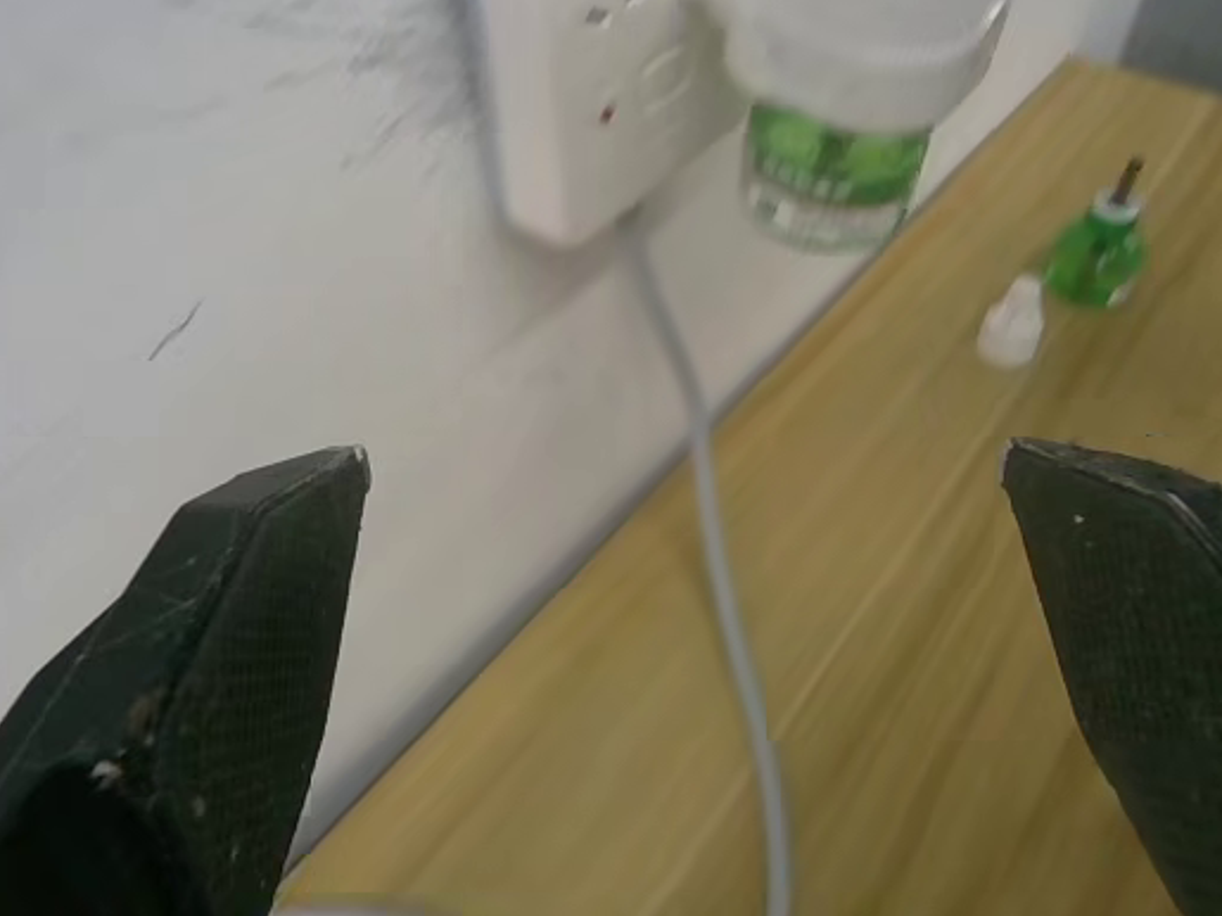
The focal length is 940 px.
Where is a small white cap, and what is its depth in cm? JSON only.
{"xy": [1012, 323], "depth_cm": 44.1}
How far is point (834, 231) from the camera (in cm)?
23.8
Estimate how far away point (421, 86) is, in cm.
22.0
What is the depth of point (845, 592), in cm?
36.8
